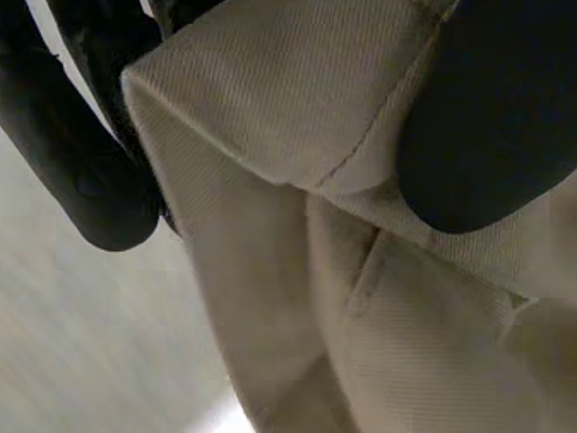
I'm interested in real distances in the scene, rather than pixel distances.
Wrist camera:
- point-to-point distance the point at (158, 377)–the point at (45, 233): 17 centimeters
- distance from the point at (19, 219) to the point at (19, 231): 1 centimeter
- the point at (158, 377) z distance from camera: 63 centimeters
